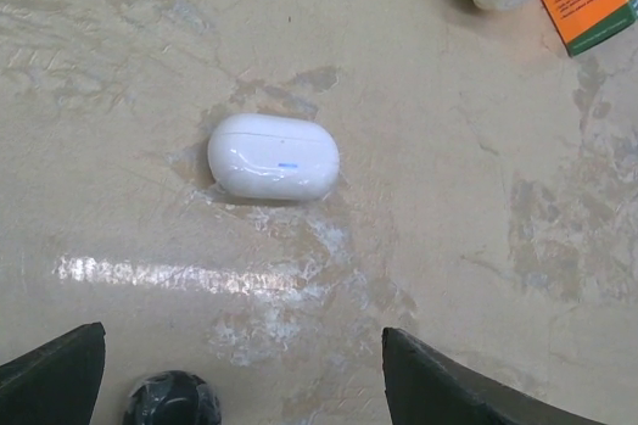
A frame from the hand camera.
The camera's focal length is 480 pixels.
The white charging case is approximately 3.8 cm in width.
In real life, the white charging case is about 6.4 cm long.
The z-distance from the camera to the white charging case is 21.4 cm.
